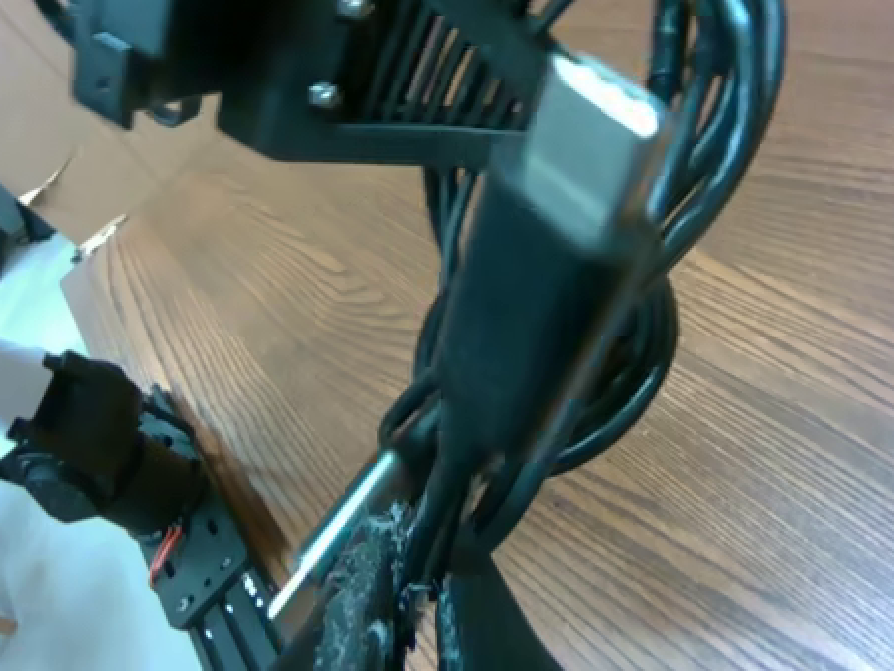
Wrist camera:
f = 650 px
Input: The silver-tipped plug located at (601, 102) sits on which side of the fingers, left or right?
Output: Right
Input: In image terms, is the black clamp located at (182, 532) left of the end effector? Write 1 for yes and 0 for no.
Output: 1
Input: The silver-tipped plug located at (601, 102) - up or down from the tool axis in the wrist image?
Output: Up
Input: Ignoring left-right and up-down, how far ahead of the fingers along the gripper's axis is the black clamp located at (182, 532)?
Output: 27.9 centimeters
